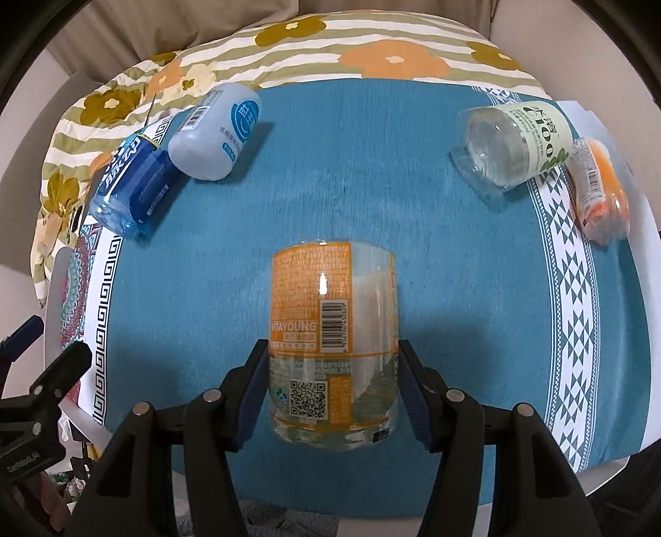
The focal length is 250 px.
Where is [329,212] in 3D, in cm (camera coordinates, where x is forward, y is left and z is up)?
(17.1, 0.1, 4.7)

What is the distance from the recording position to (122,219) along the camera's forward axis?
16.0cm

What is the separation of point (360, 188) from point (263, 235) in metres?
0.08

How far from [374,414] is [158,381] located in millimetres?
177

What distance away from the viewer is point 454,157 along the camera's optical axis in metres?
0.17

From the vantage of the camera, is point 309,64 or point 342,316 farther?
point 309,64

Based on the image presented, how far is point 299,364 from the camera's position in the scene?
0.292ft

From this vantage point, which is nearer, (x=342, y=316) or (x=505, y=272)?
(x=342, y=316)

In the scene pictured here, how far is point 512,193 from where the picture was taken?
157mm

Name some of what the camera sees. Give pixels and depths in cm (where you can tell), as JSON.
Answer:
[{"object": "green-label cup", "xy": [517, 143], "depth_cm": 11.1}, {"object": "orange cup", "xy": [599, 190]}, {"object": "floral bedspread", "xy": [372, 54]}, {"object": "orange label", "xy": [333, 335], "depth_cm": 8.9}]

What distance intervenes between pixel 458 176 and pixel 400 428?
7.23 inches

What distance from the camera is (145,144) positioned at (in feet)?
0.49

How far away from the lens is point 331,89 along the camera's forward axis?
20.7 cm

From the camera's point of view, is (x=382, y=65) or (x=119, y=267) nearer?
(x=119, y=267)

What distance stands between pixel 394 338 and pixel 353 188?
117mm

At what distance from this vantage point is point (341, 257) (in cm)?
9.2

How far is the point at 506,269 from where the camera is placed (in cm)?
14.6

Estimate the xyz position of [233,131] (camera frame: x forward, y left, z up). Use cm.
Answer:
(15.9, 7.5, 11.4)
